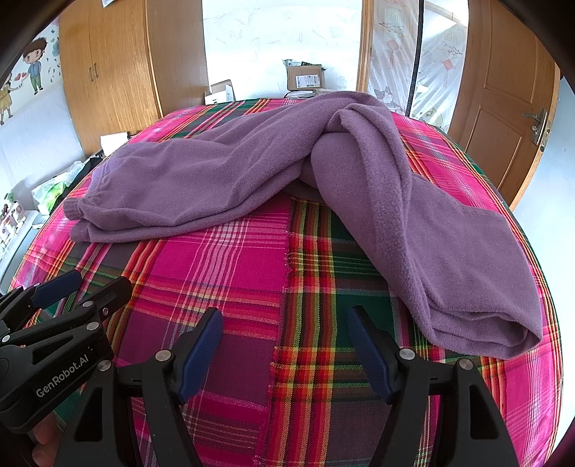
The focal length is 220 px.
measured depth of point (195,269) (millimetres):
145
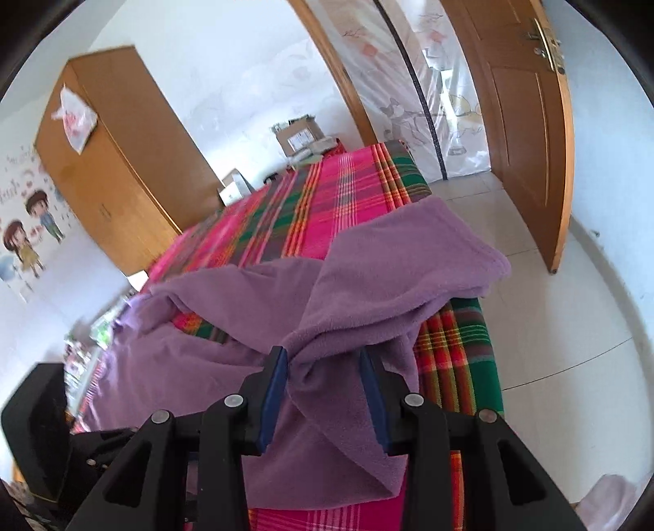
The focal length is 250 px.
measured depth of point (413,421) (millimetres):
67
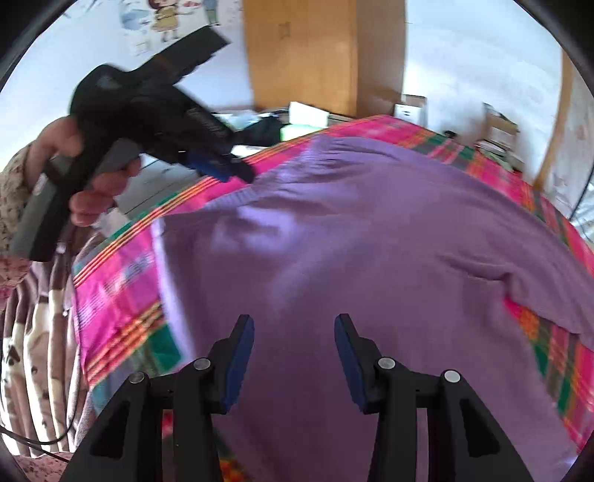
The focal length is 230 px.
measured depth of point (102,272) (millimetres):
198
